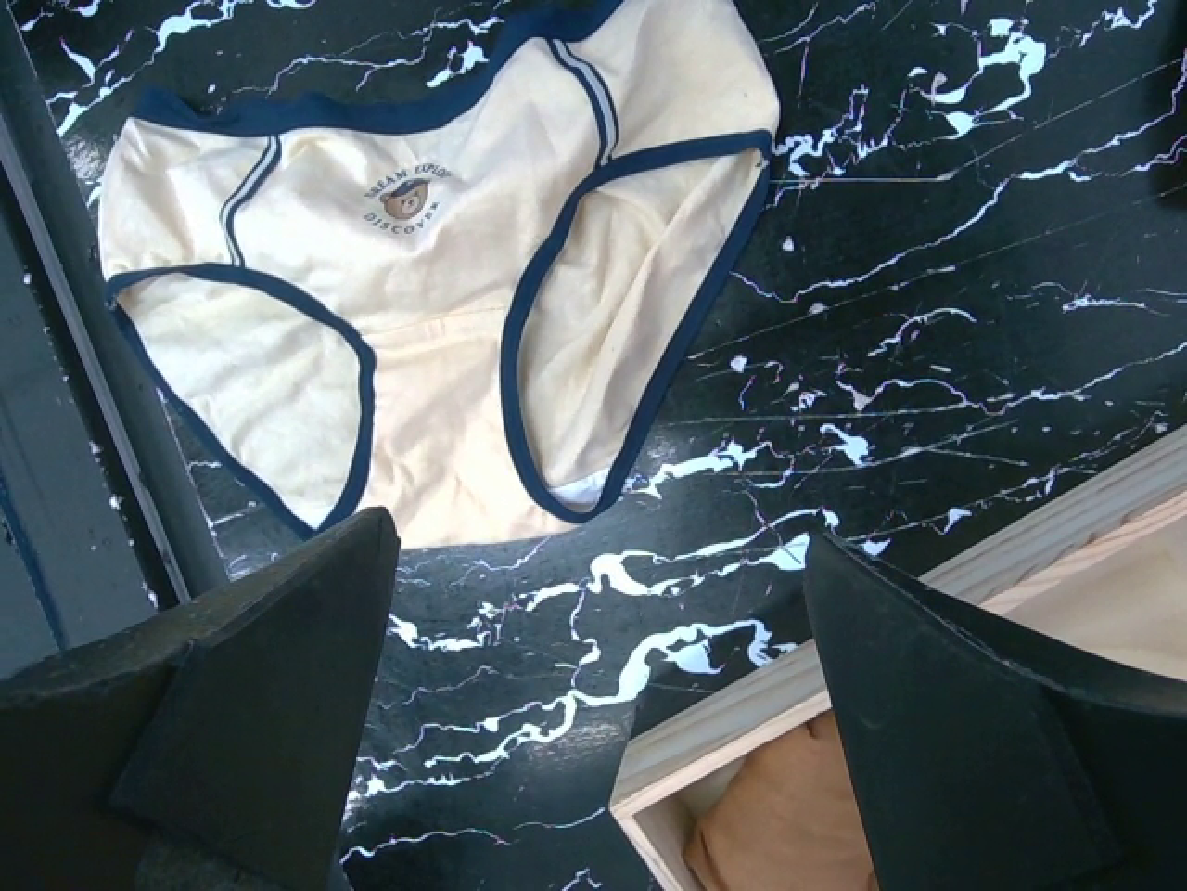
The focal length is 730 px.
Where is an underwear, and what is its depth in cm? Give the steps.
Pixel: (431, 307)
Edges: (422, 103), (513, 539)
Size in pixels = √((513 − 422)² + (539 − 103)²) = 445 px
Actual size ≈ 18.4 cm
Depth = focal length × actual size ÷ size in pixels = 730 × 18.4 ÷ 445 = 30.2 cm
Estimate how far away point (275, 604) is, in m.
0.101
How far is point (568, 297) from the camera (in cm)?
29.3
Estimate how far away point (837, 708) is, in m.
0.128
